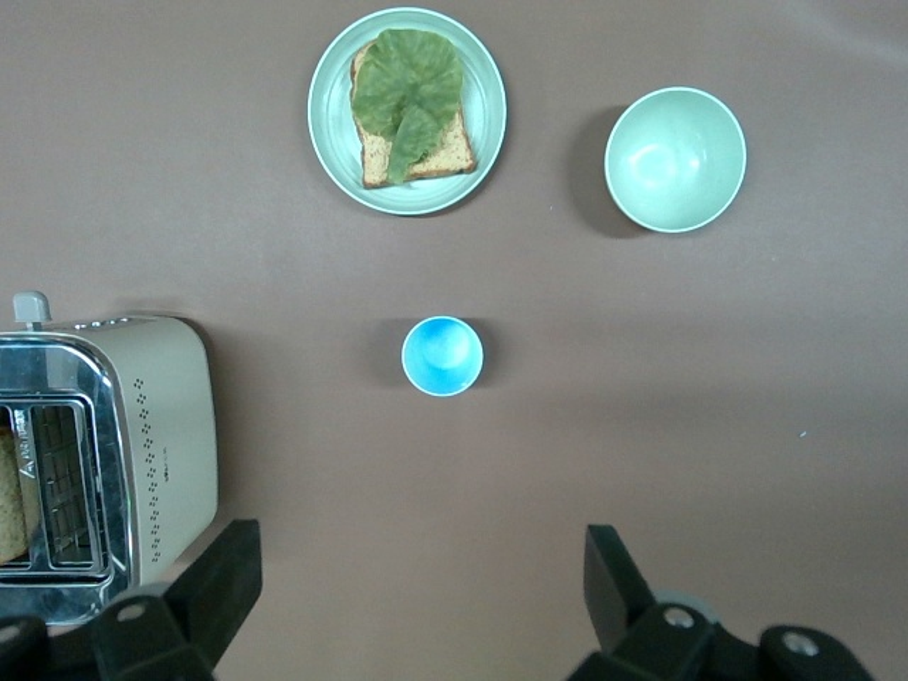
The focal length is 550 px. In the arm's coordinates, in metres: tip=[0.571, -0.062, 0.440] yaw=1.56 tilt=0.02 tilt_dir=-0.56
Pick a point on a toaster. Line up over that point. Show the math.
Toaster: pixel (105, 397)
Where the gripper would land: (453, 361)
Offset right in the picture ≈ -0.271 m
Offset up in the picture ≈ -0.002 m
Picture right, in the arm's axes = (cos(yaw), sin(yaw)) = (cos(1.56), sin(1.56)) = (0.011, 1.000)
Picture up, in the arm's axes = (-sin(yaw), cos(yaw)) = (-1.000, 0.011)
Move = offset right · picture right + offset up · picture up = -0.271 · (0.011, 1.000) + (-0.002) · (-1.000, 0.011) = (-0.001, -0.271) m
Target = tip + move = (0.571, -0.062) + (-0.001, -0.271) = (0.570, -0.333) m
Distance to move = √((-0.001)² + (-0.271)²) = 0.271 m
Lined up already (within 0.02 m)? 0.271 ≥ 0.02, so no
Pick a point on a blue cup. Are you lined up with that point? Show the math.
Blue cup: pixel (443, 348)
Where the gripper would land: (453, 361)
Offset right in the picture ≈ -0.010 m
Offset up in the picture ≈ 0.015 m
Picture right, in the arm's axes = (cos(yaw), sin(yaw)) = (cos(1.56), sin(1.56)) = (0.011, 1.000)
Picture up, in the arm's axes = (-sin(yaw), cos(yaw)) = (-1.000, 0.011)
Move = offset right · picture right + offset up · picture up = -0.010 · (0.011, 1.000) + 0.015 · (-1.000, 0.011) = (-0.015, -0.010) m
Target = tip + move = (0.571, -0.062) + (-0.015, -0.010) = (0.556, -0.072) m
Distance to move = √((-0.015)² + (-0.010)²) = 0.018 m
Lined up (within 0.02 m)? 0.018 < 0.02, so yes
